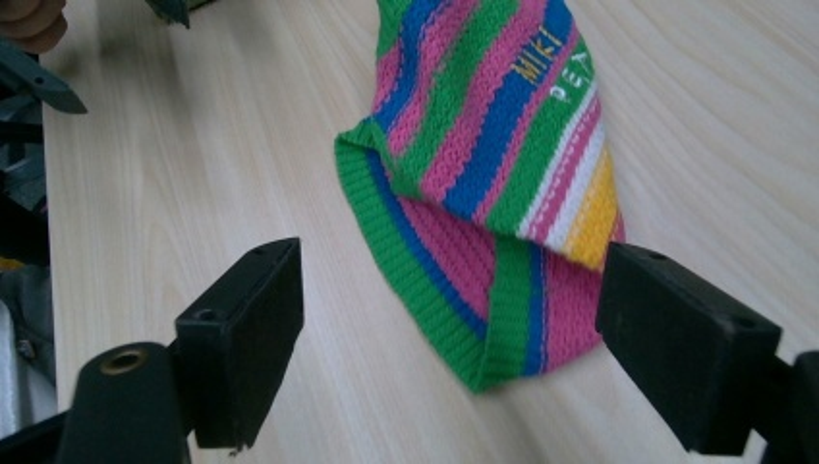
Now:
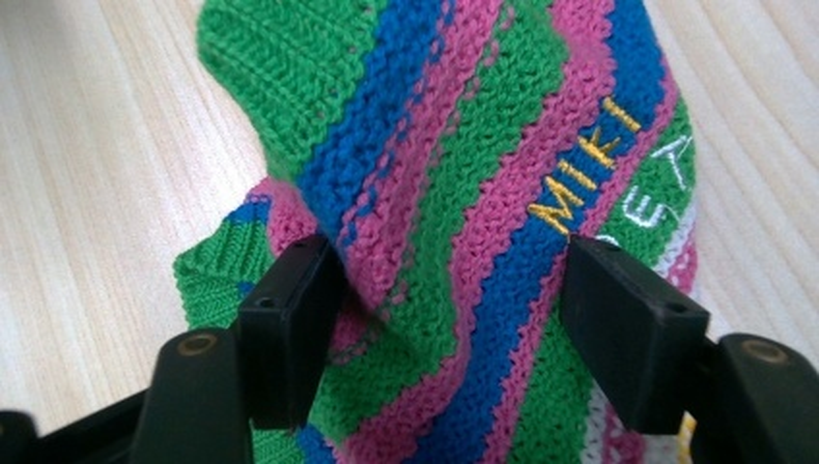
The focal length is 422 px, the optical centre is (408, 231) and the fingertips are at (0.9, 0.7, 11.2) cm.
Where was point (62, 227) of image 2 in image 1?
[268, 138]
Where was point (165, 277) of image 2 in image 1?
[325, 155]
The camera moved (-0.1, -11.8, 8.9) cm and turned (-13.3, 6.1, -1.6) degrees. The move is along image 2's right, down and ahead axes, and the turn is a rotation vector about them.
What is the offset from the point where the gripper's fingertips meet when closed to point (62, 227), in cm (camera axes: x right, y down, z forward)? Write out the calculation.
In image 1: (268, 138)
Lens distortion: small
Corrected for the turn = (268, 138) rotated by (13.3, -6.1, 1.6) degrees = (205, 15)
Disparity in y = 15 - 227 = -212 px
Pixels from centre = 15 - 231 = -216 px
Depth = (focal length × move down - pixels from centre × move ahead) / disparity = (422 × (-11.8) - (-216) × 8.9) / (-212) = (-4979.6 - (-1922.4)) / (-212) = -3057.2 / (-212) = 14.4 cm
Right of the camera ≈ -12.0 cm
Down from the camera ≈ -0.2 cm
Offset = (right, down, depth) - fingertips = (-12.0, -0.2, 14.4) - (0.9, 0.7, 11.2) = (-12.9, -0.9, 3.2) cm
Between the fingers? no
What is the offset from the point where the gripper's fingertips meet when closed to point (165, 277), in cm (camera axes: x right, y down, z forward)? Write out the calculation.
In image 1: (325, 155)
Lens distortion: small
Corrected for the turn = (325, 155) rotated by (13.3, -6.1, 1.6) degrees = (273, 40)
Disparity in y = 40 - 277 = -237 px
Pixels from centre = 40 - 231 = -191 px
Depth = (focal length × move down - pixels from centre × move ahead) / disparity = (422 × (-11.8) - (-191) × 8.9) / (-237) = (-4979.6 - (-1699.9)) / (-237) = -3279.7 / (-237) = 13.8 cm
Right of the camera ≈ -8.1 cm
Down from the camera ≈ 1.5 cm
Offset = (right, down, depth) - fingertips = (-8.1, 1.5, 13.8) - (0.9, 0.7, 11.2) = (-9.0, 0.8, 2.6) cm
Between the fingers? no
